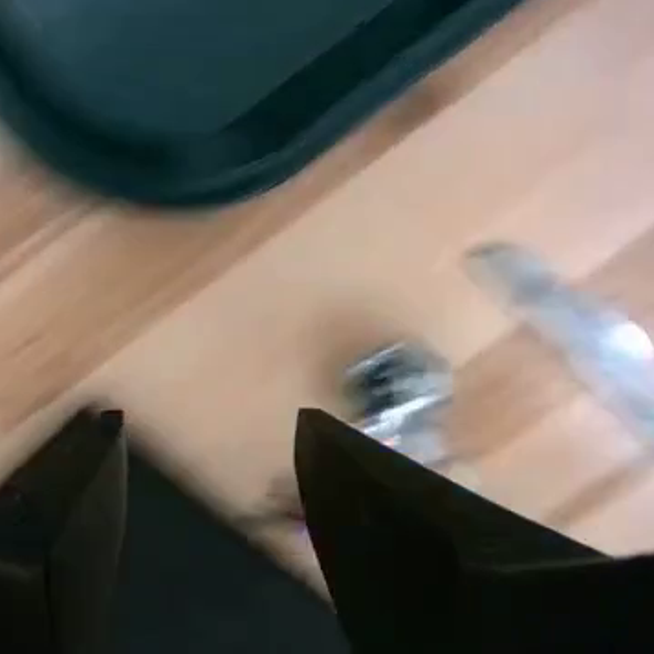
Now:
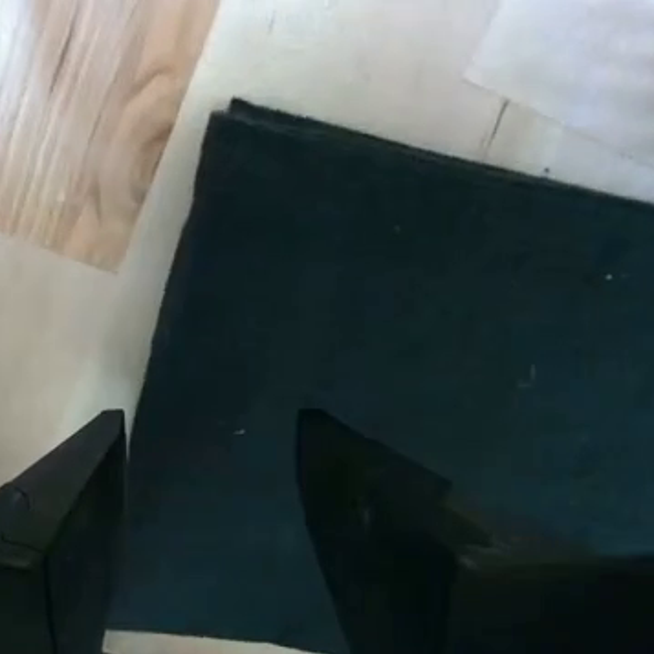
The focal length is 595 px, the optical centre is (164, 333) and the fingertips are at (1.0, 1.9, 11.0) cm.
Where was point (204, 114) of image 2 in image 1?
[77, 402]
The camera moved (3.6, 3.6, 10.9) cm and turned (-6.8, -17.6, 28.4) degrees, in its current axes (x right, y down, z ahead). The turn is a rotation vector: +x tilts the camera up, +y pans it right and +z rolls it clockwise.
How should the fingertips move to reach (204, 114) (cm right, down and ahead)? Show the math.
Match in image 1: (77, 402)
Lens distortion: small
Corrected for the turn = (77, 402) rotated by (6.8, 17.6, -28.4) degrees = (280, 322)
Shift in y = 322 - 114 = 208 px
Pixels from centre = 322 - 333 = -11 px
Depth = (focal length × move down - pixels from centre × move ahead) / shift = (595 × 3.6 - (-11) × 10.9) / 208 = (2142 - (-119.9)) / 208 = 2261.9 / 208 = 10.9 cm
Right of the camera = (x - centre x) × depth / focal length = (204 - 164) × 10.9 / 595 = 0.7 cm
Down from the camera = (y - centre y) × depth / focal length = (114 - 333) × 10.9 / 595 = -4.0 cm
Offset = (right, down, depth) - fingertips = (0.7, -4.0, 10.9) - (1.0, 1.9, 11.0) = (-0.3, -5.9, -0.1) cm
Between the fingers? no
